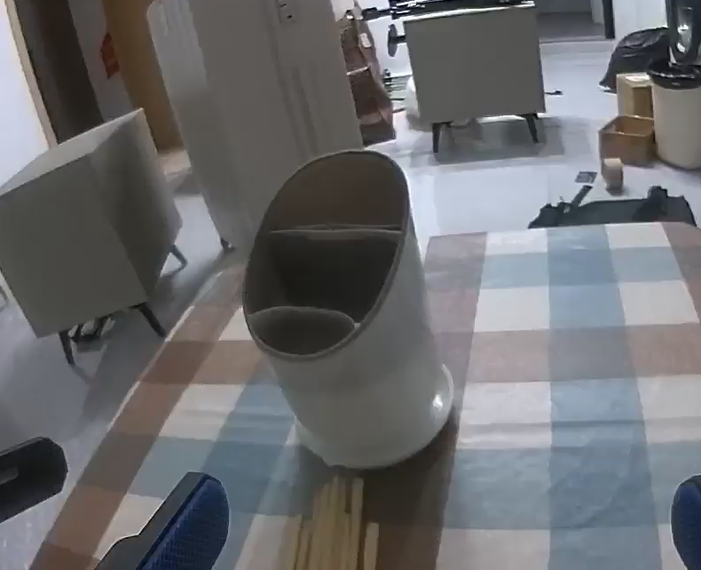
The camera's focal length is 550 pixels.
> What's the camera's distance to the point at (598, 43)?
9.8 feet.
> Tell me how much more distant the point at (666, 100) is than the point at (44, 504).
1.3 feet.
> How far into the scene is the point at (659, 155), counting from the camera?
4.7 feet.
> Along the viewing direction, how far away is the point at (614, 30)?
9.4 feet.
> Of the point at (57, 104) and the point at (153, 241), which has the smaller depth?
The point at (153, 241).
